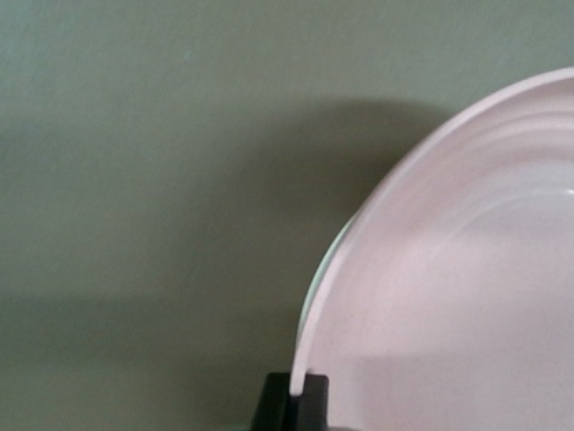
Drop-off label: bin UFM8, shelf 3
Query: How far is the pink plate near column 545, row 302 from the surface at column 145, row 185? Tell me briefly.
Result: approx 0.174 m
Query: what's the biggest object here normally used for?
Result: It's normally used for serving or holding food.
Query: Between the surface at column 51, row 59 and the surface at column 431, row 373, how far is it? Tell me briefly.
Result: About 0.200 m, straight-line.
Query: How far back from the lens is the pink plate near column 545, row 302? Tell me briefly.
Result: 0.184 m or so.
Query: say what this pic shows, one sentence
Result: A pale pink plate or shallow bowl with its rim between black gripper fingers, over a plain grey-green surface.
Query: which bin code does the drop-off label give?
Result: The bin code is UFM8.
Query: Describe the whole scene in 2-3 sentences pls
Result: A pale pink round dish fills the lower right, partly out of frame, with a thin pale greenish-white edge showing just behind its rim. Black gripper fingers are at the bottom, on either side of the rim. The rest is a plain grey-green surface with soft shadows.
